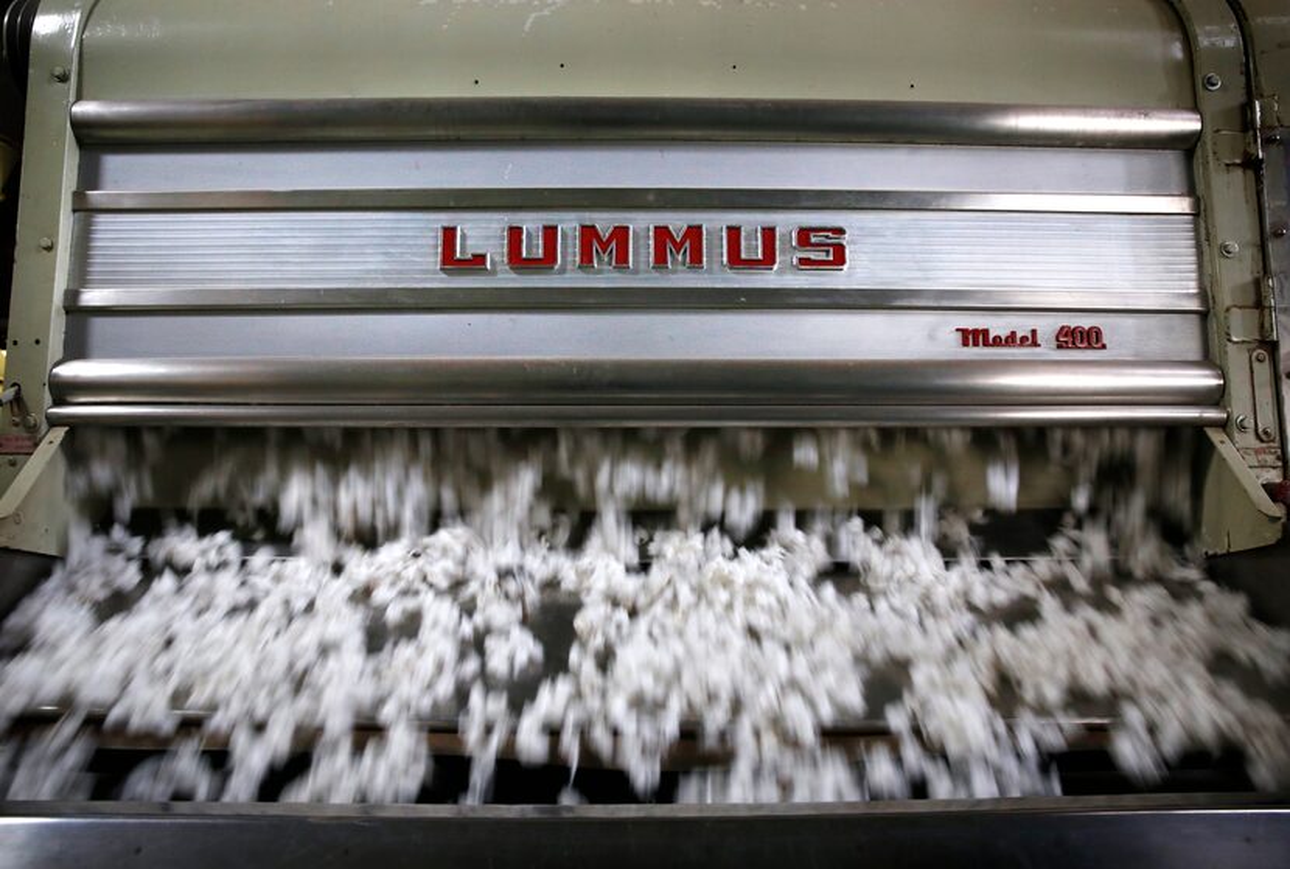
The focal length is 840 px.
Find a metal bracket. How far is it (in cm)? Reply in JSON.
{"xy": [1234, 502], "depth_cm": 119.8}
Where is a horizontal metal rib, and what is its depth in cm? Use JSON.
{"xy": [589, 414], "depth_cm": 124.9}
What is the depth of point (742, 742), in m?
0.969
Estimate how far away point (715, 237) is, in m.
1.296
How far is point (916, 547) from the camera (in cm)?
128.2
